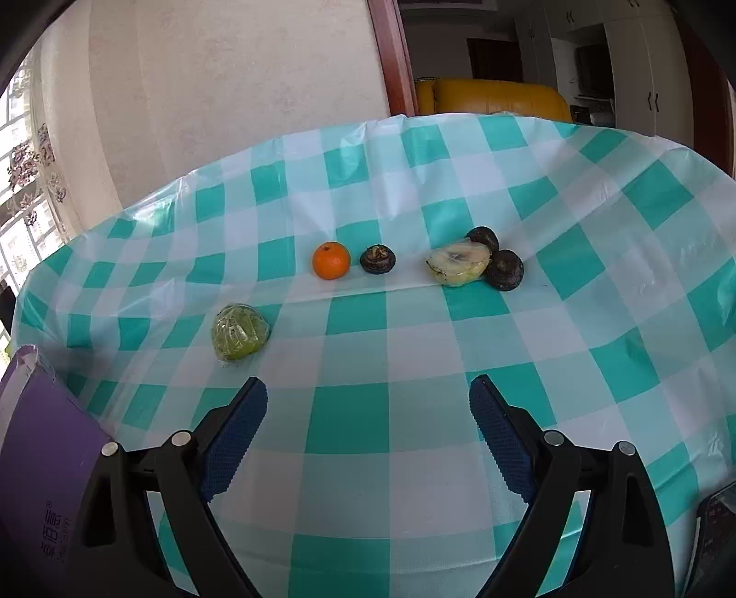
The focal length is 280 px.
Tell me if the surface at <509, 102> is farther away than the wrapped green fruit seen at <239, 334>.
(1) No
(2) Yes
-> (2)
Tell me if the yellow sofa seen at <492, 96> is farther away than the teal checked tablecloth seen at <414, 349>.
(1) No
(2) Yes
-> (2)
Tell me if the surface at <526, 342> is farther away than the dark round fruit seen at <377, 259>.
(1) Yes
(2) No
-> (2)
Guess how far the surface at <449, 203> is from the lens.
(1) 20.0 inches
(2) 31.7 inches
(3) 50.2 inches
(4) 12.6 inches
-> (4)
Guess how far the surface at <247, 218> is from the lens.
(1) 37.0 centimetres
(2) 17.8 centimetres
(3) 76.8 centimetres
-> (1)
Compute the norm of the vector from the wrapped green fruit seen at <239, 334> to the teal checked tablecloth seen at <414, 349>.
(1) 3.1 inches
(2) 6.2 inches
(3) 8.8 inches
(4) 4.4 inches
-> (2)
